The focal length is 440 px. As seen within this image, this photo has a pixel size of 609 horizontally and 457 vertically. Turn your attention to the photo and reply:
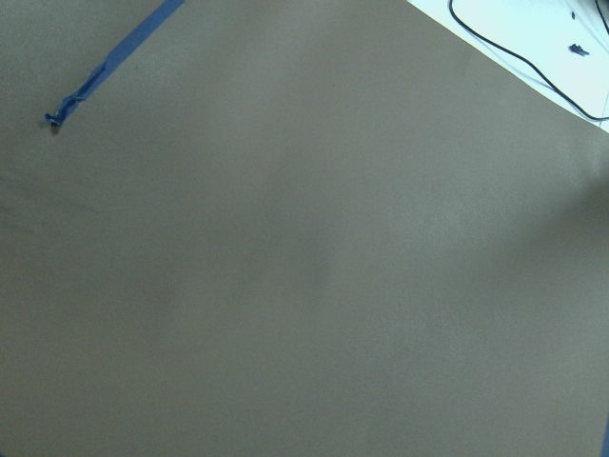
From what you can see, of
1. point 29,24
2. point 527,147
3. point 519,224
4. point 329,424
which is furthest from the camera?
point 527,147

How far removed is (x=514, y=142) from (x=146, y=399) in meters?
0.313

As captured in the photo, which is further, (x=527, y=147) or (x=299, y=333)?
(x=527, y=147)

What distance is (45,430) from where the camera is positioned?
206 mm

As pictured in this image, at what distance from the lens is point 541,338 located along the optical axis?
0.297 meters

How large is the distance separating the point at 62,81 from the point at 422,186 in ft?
0.777

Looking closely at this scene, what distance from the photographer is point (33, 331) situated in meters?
0.217

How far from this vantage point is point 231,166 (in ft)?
0.896

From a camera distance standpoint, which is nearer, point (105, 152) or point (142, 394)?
point (142, 394)

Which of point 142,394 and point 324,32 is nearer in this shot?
point 142,394

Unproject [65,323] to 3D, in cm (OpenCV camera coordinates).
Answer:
(-12.0, 4.6, 22.2)

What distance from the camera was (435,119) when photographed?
1.086ft

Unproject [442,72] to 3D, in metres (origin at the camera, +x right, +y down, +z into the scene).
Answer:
(0.108, -0.124, 0.348)

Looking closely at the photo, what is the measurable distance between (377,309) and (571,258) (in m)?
0.164

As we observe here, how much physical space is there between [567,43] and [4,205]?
650 mm

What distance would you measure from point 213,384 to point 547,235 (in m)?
0.257

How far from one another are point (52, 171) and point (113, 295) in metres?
0.077

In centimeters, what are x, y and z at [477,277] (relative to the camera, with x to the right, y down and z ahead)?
(11.6, 3.1, 29.7)

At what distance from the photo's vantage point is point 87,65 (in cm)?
26.8

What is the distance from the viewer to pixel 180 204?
257mm

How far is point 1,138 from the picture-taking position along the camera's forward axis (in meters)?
0.241

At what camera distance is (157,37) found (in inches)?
11.30

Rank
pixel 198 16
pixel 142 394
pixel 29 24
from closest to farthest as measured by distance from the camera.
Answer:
pixel 142 394
pixel 29 24
pixel 198 16
